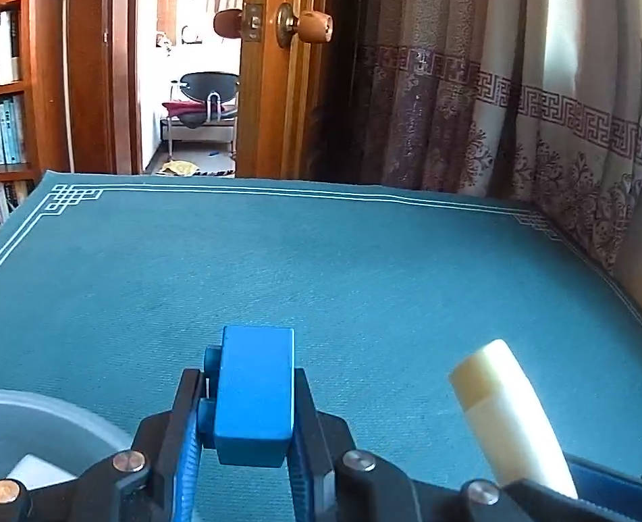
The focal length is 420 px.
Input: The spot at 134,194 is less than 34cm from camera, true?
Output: No.
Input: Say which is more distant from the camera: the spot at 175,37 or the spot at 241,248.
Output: spot at 175,37
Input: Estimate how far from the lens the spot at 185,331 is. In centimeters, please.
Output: 28
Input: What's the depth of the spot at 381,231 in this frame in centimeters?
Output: 46
